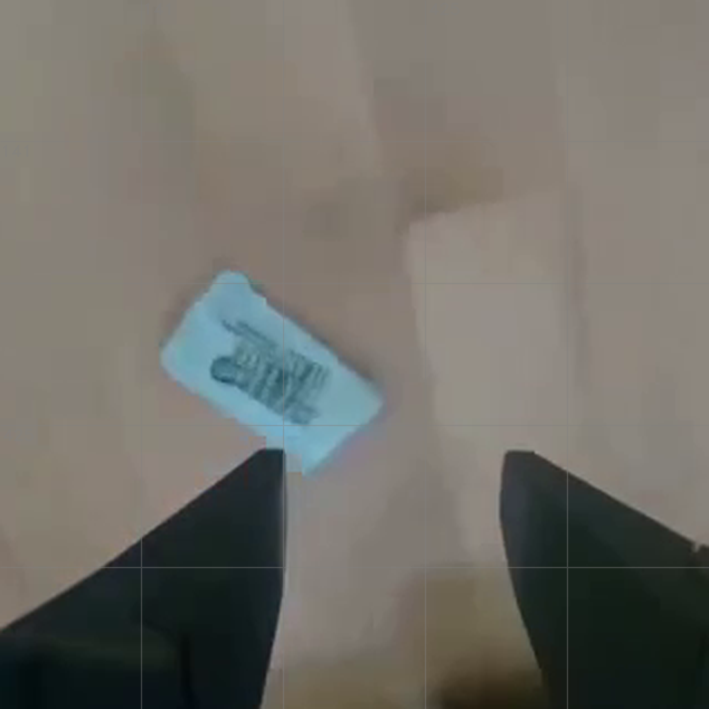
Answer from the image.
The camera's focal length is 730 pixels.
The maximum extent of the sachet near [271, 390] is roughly 2 inches.
